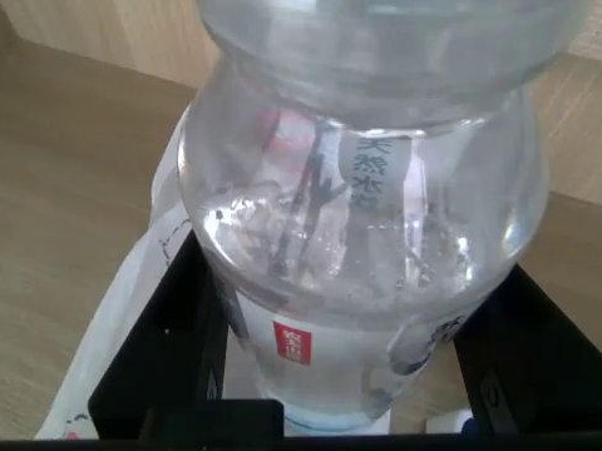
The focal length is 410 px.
Question: Between point (20, 367) and point (146, 107), which is further from where the shot was taken? Answer in a sentence.
Answer: Ranking point (146, 107) and point (20, 367) by depth, the farther comes out as point (146, 107).

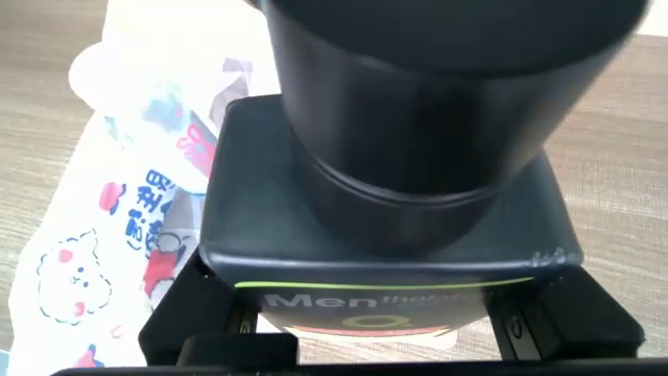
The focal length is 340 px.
Question: Between point (362, 308) and point (611, 108), which is further from where the shot was taken? Answer in a sentence.
Answer: Ranking point (611, 108) and point (362, 308) by depth, the farther comes out as point (611, 108).

